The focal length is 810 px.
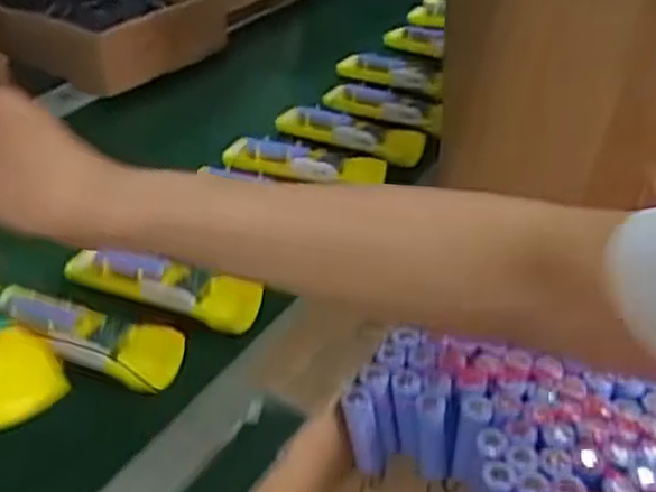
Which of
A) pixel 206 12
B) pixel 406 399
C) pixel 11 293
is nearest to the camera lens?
pixel 406 399

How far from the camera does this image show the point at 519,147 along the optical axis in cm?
66.1

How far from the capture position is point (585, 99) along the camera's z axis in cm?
58.6

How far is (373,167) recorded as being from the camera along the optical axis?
0.763 metres

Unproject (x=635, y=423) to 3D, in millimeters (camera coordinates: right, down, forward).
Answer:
(178, 103, 467)

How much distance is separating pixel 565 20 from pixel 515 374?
23.7cm

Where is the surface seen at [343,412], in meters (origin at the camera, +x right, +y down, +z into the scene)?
(0.009, 0.099, 0.475)

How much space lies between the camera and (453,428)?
19.02 inches

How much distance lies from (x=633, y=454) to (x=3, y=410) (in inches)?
13.27

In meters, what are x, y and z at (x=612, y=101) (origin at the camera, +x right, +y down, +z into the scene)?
(0.203, -0.103, 0.582)

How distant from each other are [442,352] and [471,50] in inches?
12.83

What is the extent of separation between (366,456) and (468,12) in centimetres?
40.0

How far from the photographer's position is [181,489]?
50.5 cm

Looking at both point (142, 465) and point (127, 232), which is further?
point (142, 465)

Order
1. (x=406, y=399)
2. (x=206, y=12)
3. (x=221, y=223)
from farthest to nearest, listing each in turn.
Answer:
(x=206, y=12), (x=406, y=399), (x=221, y=223)

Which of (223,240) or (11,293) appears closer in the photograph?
(223,240)

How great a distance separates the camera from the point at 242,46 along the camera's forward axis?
0.967 m

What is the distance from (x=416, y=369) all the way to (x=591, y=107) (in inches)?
9.56

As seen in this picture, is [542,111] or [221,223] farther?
[542,111]

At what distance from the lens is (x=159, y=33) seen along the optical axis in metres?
0.842

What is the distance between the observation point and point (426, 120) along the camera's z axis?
2.717ft

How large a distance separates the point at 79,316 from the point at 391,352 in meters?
0.234

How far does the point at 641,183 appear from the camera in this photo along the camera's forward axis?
57.4 cm
